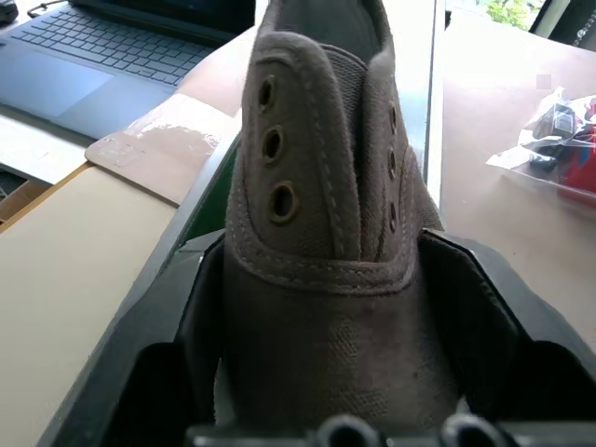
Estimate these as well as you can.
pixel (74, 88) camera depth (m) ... 0.387
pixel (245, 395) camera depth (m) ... 0.076
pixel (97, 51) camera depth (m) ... 0.437
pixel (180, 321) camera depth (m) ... 0.062
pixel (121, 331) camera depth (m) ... 0.062
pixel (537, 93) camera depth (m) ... 0.312
